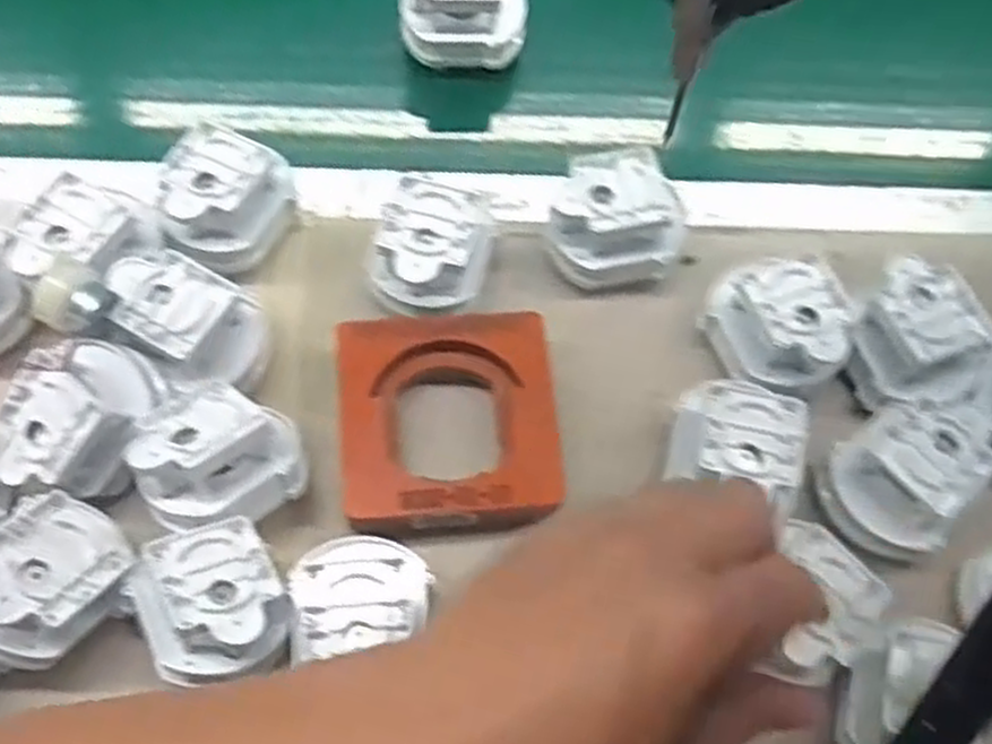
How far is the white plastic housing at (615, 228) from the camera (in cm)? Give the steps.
Opposite edges: (616, 150), (615, 289)
Real span ≈ 7.1 cm
Apparent span = √((616 − 615)² + (289 − 150)²) = 139 px
Focal length ≈ 900 px
Distance = focal length × real span / apparent span = 900 × 7.1 / 139 = 46.0 cm
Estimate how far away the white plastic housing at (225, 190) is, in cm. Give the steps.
Opposite edges: (162, 161), (285, 233)
Real span ≈ 7.2 cm
Apparent span = √((285 − 162)² + (233 − 161)²) = 143 px
Distance = focal length × real span / apparent span = 900 × 7.2 / 143 = 45.3 cm
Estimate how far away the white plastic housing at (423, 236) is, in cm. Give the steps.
Opposite edges: (421, 174), (421, 314)
Real span ≈ 7.0 cm
Apparent span = 314 − 174 = 140 px
Distance = focal length × real span / apparent span = 900 × 7.0 / 140 = 45.0 cm
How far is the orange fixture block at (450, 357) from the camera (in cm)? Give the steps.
Opposite edges: (339, 428), (560, 428)
Real span ≈ 10.4 cm
Apparent span = 560 − 339 = 221 px
Distance = focal length × real span / apparent span = 900 × 10.4 / 221 = 42.4 cm
